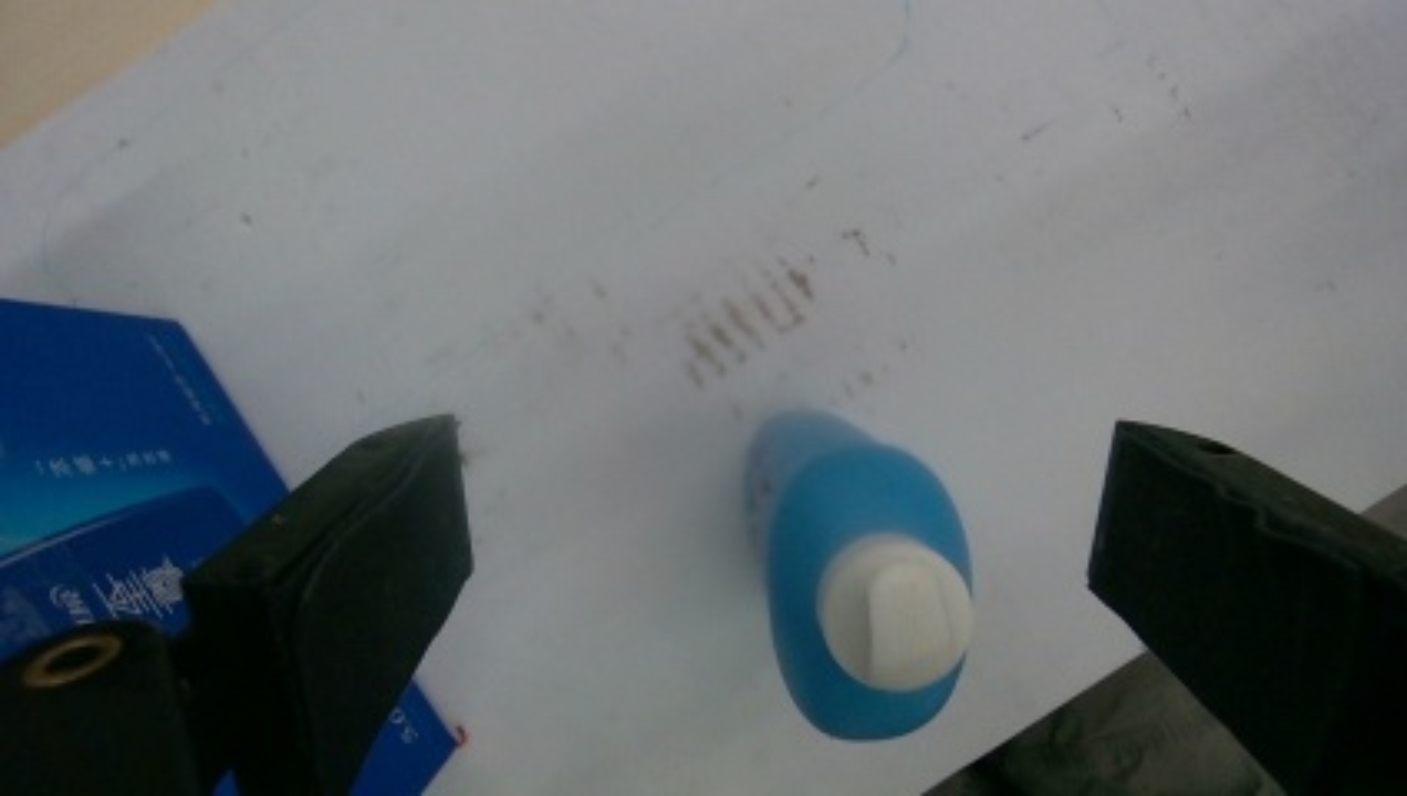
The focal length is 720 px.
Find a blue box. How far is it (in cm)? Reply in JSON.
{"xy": [137, 475], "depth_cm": 26.6}
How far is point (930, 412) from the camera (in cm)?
34.3
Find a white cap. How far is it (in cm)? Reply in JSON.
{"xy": [897, 598], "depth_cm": 14.8}
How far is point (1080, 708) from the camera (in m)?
0.468
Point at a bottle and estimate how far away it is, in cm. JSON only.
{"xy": [851, 515], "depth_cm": 17.5}
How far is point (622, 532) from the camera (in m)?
0.345
